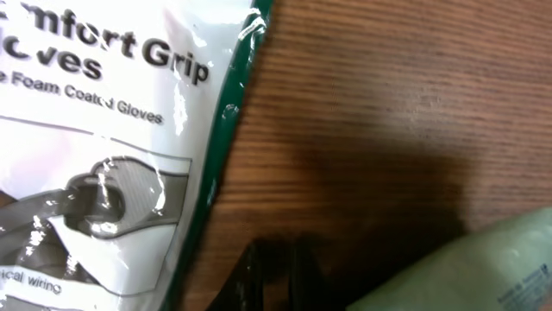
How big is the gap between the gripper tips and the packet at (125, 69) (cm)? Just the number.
7.1
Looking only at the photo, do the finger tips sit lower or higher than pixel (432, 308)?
higher
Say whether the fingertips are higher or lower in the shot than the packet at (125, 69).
lower
